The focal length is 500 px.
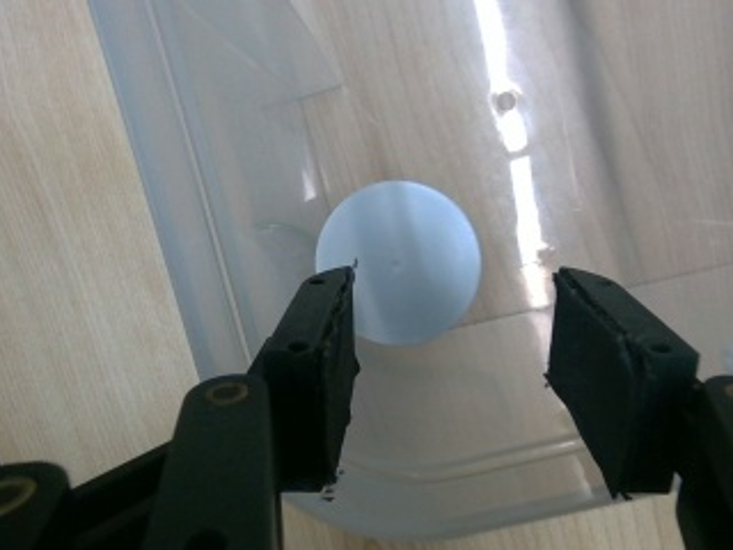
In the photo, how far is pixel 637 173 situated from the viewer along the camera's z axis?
162 mm

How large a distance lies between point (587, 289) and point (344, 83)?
0.116 metres

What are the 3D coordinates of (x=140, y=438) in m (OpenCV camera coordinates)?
(-0.086, 0.063, 0.198)

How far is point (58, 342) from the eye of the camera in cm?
19.7

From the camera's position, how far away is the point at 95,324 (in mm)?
194

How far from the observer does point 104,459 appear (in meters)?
0.202

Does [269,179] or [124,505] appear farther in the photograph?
[269,179]

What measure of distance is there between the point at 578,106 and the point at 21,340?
219 millimetres

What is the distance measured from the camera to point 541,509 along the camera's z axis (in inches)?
7.19

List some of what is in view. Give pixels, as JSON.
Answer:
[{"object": "white cup", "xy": [402, 276]}]

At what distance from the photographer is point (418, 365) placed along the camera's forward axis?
18.1 cm

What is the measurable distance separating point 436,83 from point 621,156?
6.8 cm

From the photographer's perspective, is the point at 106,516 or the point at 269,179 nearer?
the point at 106,516

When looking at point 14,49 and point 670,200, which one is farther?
point 14,49

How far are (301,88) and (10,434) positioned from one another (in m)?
0.174

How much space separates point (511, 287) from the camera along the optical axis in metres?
0.173

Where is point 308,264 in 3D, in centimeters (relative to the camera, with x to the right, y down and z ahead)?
(-2.0, -0.4, 18.0)

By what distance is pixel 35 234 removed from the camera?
191 millimetres
